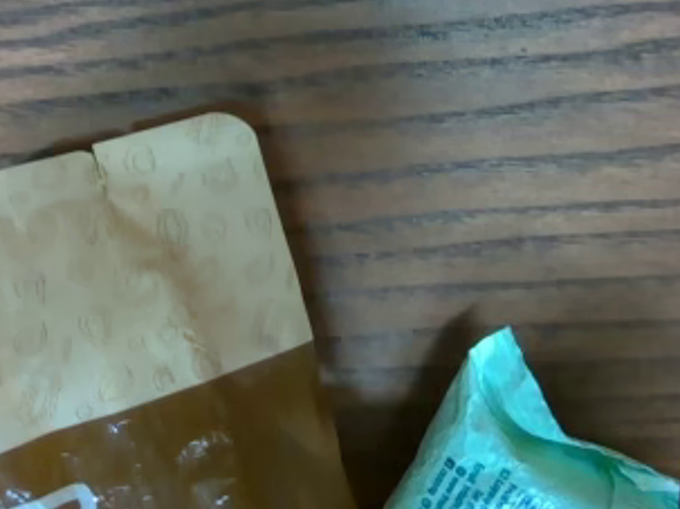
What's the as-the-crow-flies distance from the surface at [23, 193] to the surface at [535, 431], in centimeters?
9.4
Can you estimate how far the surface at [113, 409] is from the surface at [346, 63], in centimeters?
7.4
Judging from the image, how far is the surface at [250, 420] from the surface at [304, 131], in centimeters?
5.4
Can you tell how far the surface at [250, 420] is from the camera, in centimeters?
12.3
